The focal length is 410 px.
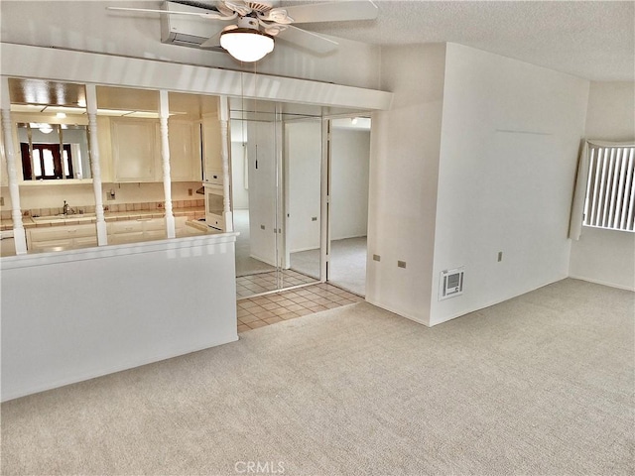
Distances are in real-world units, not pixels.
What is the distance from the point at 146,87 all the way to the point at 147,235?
1368 millimetres

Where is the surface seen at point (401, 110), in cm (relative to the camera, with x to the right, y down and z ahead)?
(88, -134, 435)

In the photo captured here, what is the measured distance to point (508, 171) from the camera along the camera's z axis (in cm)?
481

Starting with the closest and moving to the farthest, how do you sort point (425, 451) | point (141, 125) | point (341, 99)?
point (425, 451) < point (341, 99) < point (141, 125)

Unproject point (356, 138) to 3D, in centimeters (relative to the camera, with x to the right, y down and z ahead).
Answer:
(83, -210, 873)

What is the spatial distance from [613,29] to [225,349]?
415 centimetres

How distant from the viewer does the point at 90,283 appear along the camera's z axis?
3.17 m

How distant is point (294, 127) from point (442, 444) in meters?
4.47

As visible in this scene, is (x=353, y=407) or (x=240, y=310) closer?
(x=353, y=407)

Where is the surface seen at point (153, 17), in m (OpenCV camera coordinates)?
(-1.24, -1.66, 3.12)

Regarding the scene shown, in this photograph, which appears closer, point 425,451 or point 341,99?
point 425,451

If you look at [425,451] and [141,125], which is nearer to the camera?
[425,451]

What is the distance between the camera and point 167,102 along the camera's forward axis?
10.6 ft

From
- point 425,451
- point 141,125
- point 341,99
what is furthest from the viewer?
point 141,125

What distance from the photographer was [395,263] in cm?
460

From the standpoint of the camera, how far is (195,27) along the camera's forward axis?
3.10 meters

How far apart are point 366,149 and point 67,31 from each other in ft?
21.9

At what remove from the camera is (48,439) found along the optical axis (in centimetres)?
252

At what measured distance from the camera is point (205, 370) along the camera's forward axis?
337 centimetres

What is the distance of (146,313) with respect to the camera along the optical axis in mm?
3432

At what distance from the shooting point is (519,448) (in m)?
2.50

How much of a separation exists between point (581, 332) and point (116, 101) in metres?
5.32

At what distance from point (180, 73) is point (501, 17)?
2444 mm
